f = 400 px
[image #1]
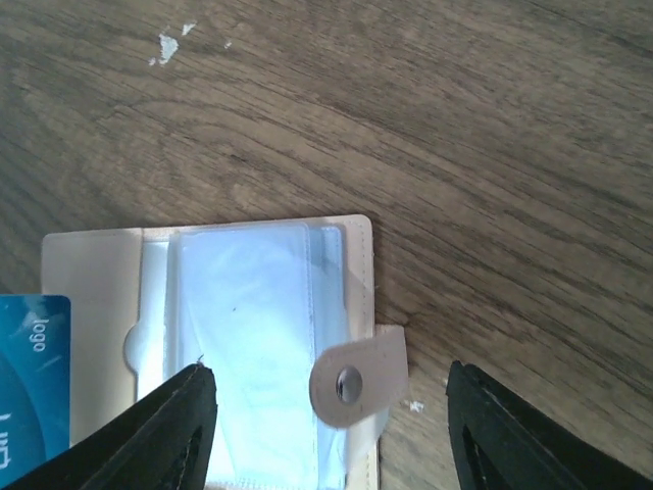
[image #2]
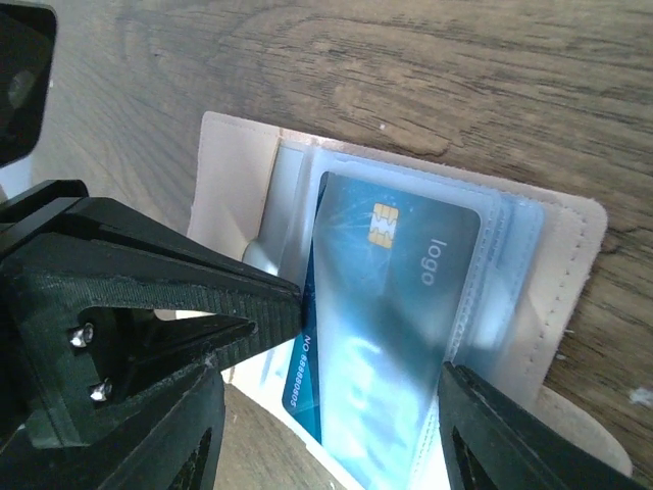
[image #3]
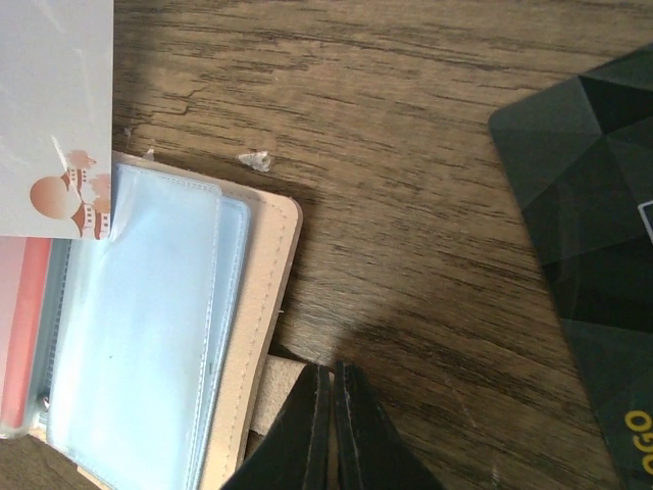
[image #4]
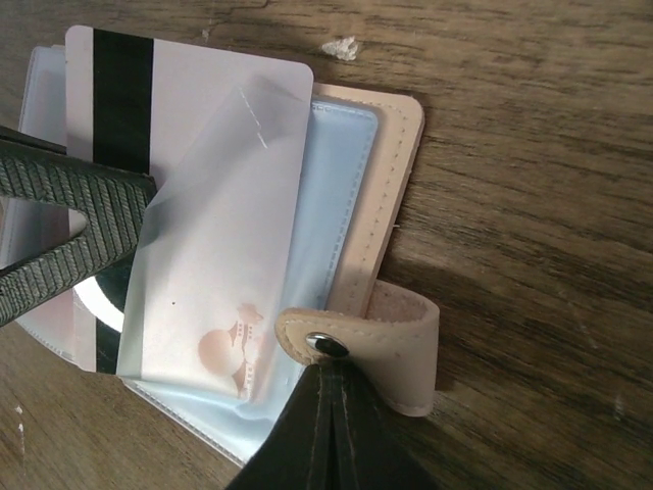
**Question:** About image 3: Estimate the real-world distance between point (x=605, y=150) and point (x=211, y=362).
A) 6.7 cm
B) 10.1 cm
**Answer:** B) 10.1 cm

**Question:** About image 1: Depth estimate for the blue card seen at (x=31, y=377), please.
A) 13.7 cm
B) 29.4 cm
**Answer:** A) 13.7 cm

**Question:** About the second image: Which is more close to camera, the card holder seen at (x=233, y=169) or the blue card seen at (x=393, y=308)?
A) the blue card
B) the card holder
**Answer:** A) the blue card

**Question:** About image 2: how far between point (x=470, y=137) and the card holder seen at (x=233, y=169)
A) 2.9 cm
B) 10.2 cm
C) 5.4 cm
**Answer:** B) 10.2 cm

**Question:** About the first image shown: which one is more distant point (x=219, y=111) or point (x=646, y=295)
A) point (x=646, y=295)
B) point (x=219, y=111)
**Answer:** B) point (x=219, y=111)

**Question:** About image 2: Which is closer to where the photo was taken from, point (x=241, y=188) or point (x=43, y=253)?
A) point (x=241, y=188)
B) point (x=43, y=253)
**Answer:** B) point (x=43, y=253)

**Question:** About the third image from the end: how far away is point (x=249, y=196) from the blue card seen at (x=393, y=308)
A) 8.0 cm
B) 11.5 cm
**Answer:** A) 8.0 cm

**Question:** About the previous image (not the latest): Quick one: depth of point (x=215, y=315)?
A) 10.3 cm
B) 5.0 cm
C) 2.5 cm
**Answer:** A) 10.3 cm

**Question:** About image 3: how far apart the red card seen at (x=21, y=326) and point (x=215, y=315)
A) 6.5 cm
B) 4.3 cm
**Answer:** A) 6.5 cm

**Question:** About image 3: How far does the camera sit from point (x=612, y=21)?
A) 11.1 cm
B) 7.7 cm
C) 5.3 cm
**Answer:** B) 7.7 cm

